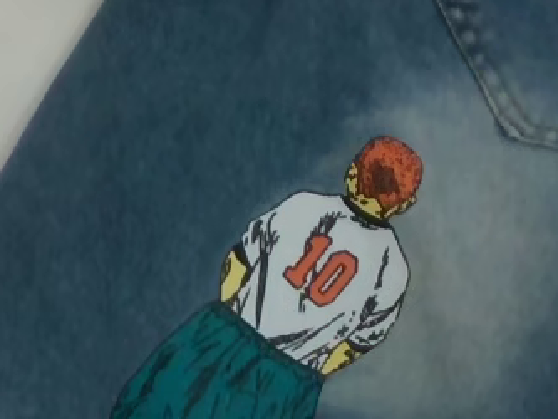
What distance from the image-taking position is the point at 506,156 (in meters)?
0.393

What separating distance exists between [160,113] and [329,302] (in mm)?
93

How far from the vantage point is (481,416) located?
1.194 ft

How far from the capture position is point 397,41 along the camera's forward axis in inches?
15.64

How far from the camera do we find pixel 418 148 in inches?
15.23

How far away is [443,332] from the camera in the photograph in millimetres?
370

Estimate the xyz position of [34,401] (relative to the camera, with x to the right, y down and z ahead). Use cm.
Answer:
(-8.3, 6.5, 34.3)

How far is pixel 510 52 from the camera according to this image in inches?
15.89

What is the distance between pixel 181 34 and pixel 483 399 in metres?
0.173

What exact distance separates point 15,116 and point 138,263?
7.3 centimetres

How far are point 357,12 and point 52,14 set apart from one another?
0.115m

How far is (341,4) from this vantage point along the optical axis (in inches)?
15.62

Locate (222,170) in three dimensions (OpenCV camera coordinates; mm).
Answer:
(-21, -14, 373)

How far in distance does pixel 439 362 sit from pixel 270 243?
0.074m

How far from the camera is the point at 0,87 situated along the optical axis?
380 millimetres

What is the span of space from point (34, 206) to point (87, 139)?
0.032 meters

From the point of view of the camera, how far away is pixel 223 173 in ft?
1.224

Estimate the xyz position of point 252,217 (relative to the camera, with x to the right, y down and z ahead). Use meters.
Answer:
(-0.010, 0.003, 0.371)
